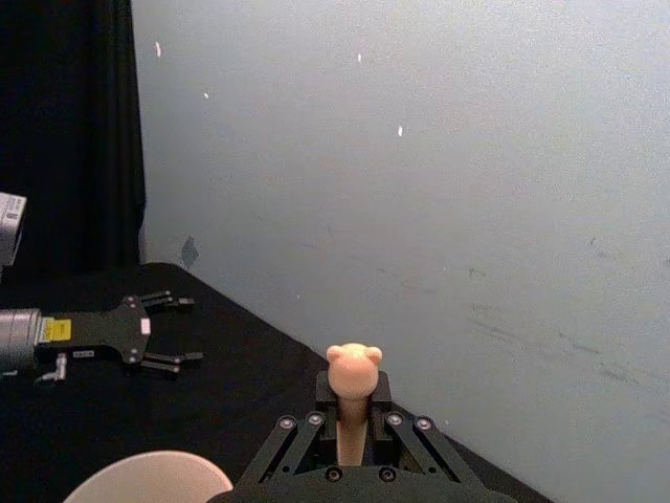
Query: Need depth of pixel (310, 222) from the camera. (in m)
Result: 0.642 meters
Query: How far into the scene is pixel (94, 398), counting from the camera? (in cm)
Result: 50.9 centimeters
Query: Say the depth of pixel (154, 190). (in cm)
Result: 95.8 centimeters
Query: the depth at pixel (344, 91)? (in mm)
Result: 557 millimeters
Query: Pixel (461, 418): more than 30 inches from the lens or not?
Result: no
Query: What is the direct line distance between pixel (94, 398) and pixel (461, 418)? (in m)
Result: 0.459 meters
